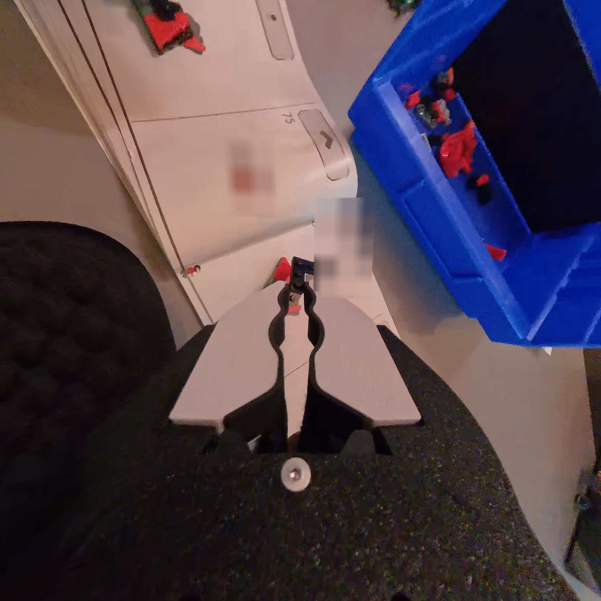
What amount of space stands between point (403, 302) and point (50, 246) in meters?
0.221

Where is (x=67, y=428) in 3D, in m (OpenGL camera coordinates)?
(-0.104, -0.057, -0.112)

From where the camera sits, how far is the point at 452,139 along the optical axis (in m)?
0.217

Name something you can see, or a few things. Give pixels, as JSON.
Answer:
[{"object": "open instruction booklet", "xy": [211, 162]}]

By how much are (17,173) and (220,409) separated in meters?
0.157

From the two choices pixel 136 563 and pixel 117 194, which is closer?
pixel 136 563

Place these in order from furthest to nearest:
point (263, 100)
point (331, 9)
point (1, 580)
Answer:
point (331, 9), point (263, 100), point (1, 580)

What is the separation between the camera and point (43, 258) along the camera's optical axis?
0.112 metres

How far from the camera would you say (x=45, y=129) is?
4.97 inches

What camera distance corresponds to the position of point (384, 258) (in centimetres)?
20.2

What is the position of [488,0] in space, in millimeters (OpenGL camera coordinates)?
(116, 185, -156)

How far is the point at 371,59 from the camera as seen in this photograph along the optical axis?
0.202m

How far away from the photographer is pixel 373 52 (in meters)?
0.203

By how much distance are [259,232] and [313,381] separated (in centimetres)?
10.8

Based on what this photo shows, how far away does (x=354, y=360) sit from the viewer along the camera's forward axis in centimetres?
7.9

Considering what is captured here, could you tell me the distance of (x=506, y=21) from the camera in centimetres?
18.5

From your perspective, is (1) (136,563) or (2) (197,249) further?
(2) (197,249)

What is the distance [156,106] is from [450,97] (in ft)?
0.787
